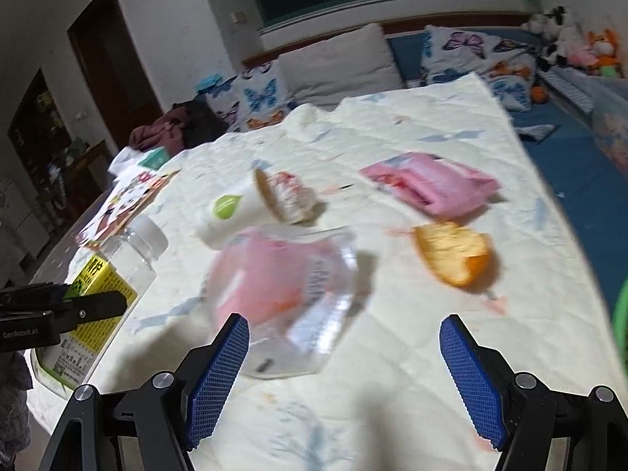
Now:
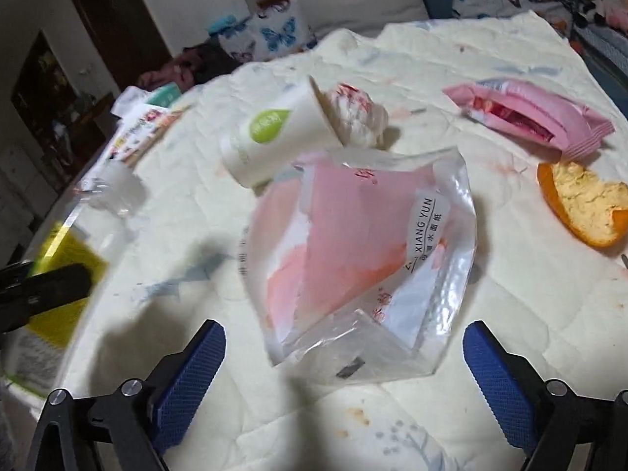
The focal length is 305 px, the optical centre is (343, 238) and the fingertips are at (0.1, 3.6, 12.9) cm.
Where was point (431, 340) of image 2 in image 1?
[318, 352]
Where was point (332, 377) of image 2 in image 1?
[253, 370]
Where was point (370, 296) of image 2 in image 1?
[279, 321]
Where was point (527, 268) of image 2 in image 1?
[397, 304]
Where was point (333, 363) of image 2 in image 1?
[252, 360]
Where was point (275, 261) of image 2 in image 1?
[220, 298]
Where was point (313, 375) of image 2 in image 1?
[242, 369]
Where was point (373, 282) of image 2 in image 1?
[275, 311]
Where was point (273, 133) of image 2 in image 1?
[229, 212]
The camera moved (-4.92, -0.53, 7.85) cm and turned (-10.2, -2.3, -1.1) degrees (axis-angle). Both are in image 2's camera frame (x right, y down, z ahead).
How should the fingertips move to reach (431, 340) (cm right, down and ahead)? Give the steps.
Match in image 1: (318, 352)
Lens distortion: too large to triangulate
Depth by eye ≈ 12.4 cm
Right of the camera ≈ 3.8 cm
Down from the camera ≈ 4.5 cm
Offset = (right, down, depth) − fingertips = (3.8, 4.5, 12.4) − (0.1, 3.6, 12.9) = (3.7, 0.9, -0.5) cm
Between the fingers? maybe
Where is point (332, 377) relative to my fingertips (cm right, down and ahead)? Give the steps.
Match in image 1: (253, 370)
Lens distortion: too large to triangulate
Depth by eye ≈ 12.4 cm
Right of the camera ≈ -0.5 cm
Down from the camera ≈ 6.1 cm
Offset = (right, down, depth) − fingertips = (-0.5, 6.1, 12.4) − (0.1, 3.6, 12.9) = (-0.6, 2.5, -0.5) cm
Between the fingers? no
